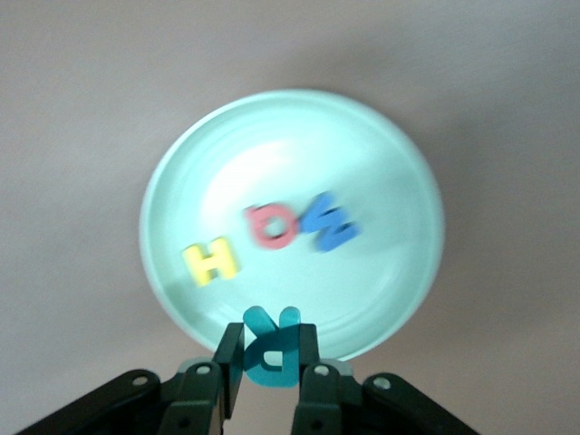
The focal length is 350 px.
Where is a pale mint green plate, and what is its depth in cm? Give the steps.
Pixel: (283, 147)
Edge pixels: (142, 211), (443, 232)
Size in the image = √((443 − 142)² + (232 − 211)²) = 302 px
Real size ≈ 20.0 cm
Distance from the camera = focal length × real size ÷ size in the image = 350 × 20.0 ÷ 302 = 23.2 cm
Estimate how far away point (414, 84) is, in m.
0.231
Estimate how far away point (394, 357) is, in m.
0.296
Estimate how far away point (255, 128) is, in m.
0.228
